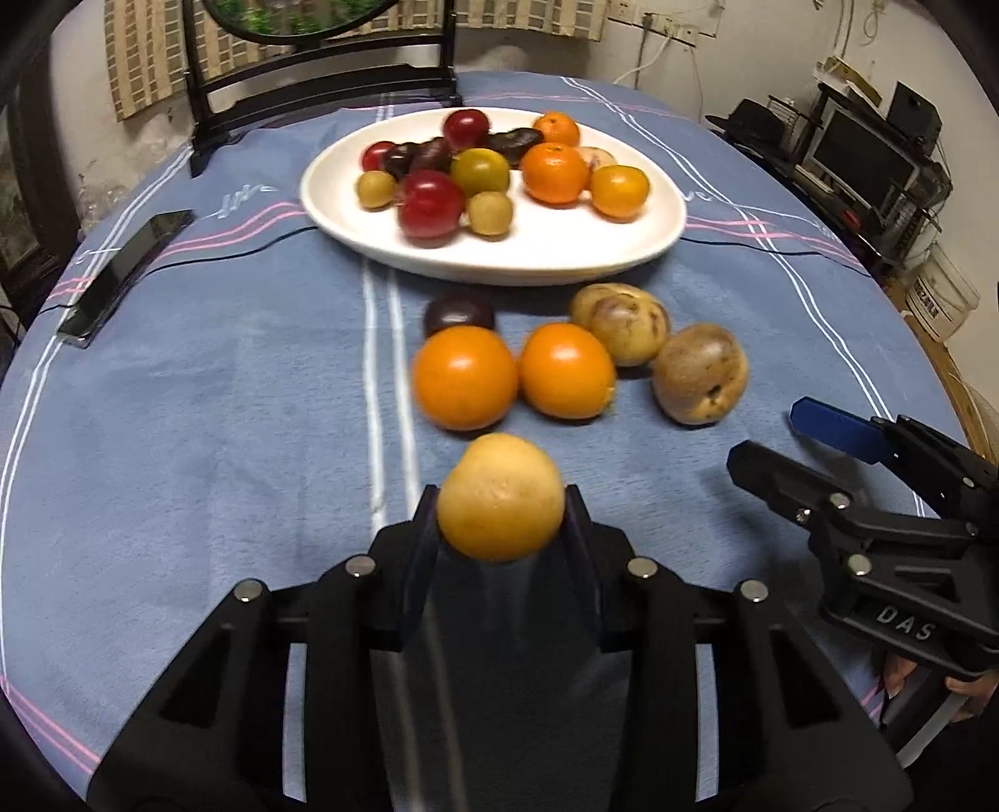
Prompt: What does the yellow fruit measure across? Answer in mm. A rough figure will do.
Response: 34

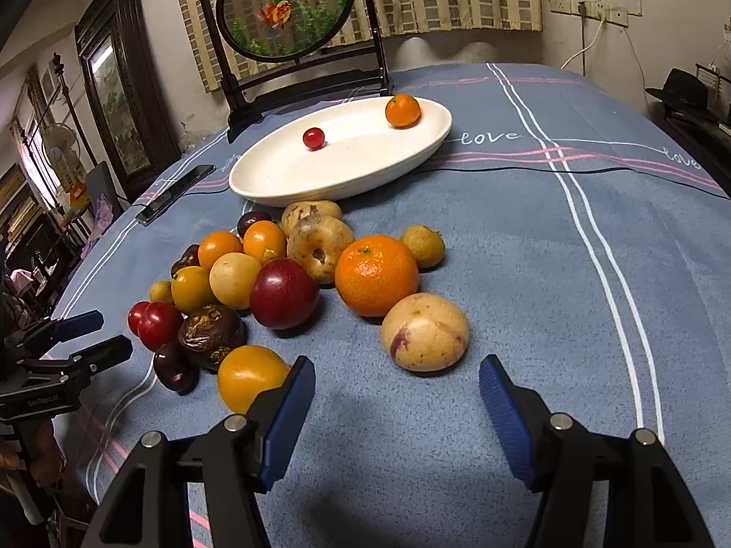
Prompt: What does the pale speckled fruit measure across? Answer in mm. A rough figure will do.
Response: 40

